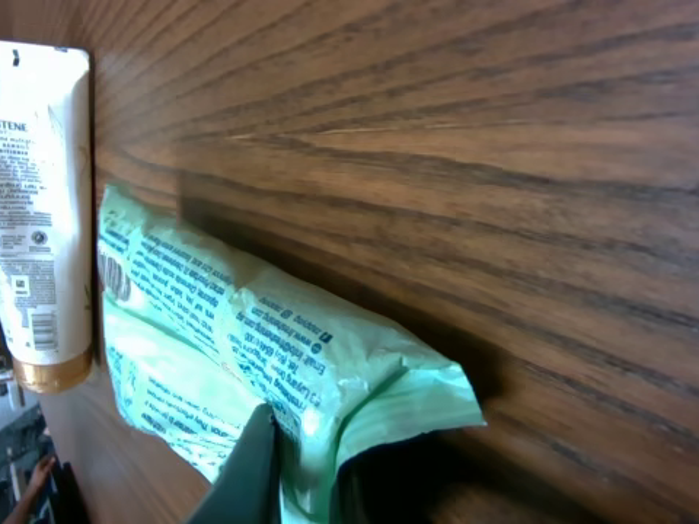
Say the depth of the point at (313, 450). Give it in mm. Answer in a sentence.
The point at (313, 450) appears at a camera distance of 76 millimetres.

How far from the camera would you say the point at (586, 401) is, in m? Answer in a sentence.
The distance between the lens and the point at (586, 401) is 0.065 metres.

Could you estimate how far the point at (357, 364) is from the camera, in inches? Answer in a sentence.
The point at (357, 364) has a depth from the camera of 3.0 inches.

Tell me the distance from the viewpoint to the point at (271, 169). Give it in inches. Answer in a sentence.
The depth of the point at (271, 169) is 4.5 inches.

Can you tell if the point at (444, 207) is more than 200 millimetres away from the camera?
nope

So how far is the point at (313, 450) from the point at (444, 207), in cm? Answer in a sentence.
Between the point at (313, 450) and the point at (444, 207), the distance is 4.4 centimetres.

